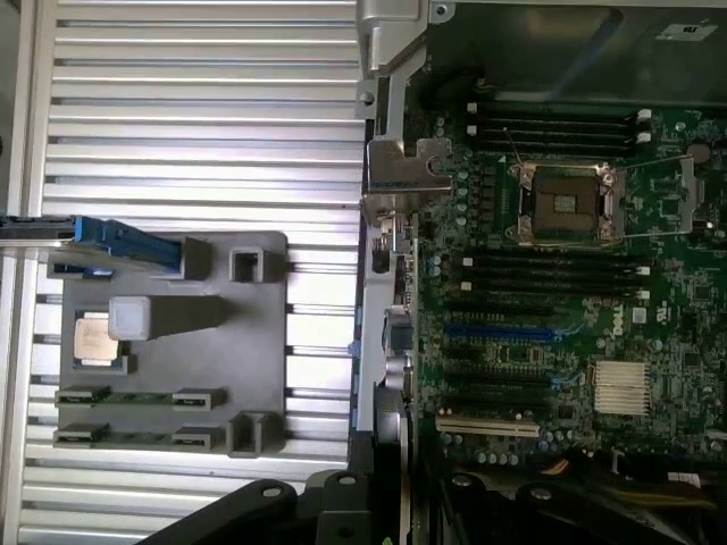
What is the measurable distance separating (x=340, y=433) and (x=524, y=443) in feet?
0.538

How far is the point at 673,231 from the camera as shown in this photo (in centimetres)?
38.9

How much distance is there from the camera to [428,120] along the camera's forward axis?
1.330 feet

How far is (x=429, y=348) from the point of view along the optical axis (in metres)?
0.397

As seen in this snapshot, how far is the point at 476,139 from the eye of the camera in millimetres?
399

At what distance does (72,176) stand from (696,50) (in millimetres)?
550

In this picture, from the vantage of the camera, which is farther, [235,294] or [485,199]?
[235,294]

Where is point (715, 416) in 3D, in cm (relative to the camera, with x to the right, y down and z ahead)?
(30.3, 11.9, 38.0)

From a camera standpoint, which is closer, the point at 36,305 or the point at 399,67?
the point at 399,67

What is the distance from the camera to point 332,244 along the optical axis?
42.9 centimetres

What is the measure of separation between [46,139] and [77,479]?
1.120ft

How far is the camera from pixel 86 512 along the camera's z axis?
1.404 ft

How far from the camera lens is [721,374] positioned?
1.252ft

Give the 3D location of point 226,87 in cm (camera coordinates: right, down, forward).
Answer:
(-13.5, -18.9, 44.2)

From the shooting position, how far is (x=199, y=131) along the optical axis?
44.2cm

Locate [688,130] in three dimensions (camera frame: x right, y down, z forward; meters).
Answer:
(0.291, -0.132, 0.394)

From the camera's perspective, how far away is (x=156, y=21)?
449 mm

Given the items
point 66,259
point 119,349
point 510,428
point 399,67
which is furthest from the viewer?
point 119,349

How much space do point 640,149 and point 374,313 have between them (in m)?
0.312

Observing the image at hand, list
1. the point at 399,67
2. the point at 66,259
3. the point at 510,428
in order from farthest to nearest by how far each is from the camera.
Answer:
1. the point at 510,428
2. the point at 66,259
3. the point at 399,67

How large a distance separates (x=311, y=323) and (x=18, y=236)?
0.234m

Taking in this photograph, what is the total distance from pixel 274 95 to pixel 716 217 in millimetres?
419
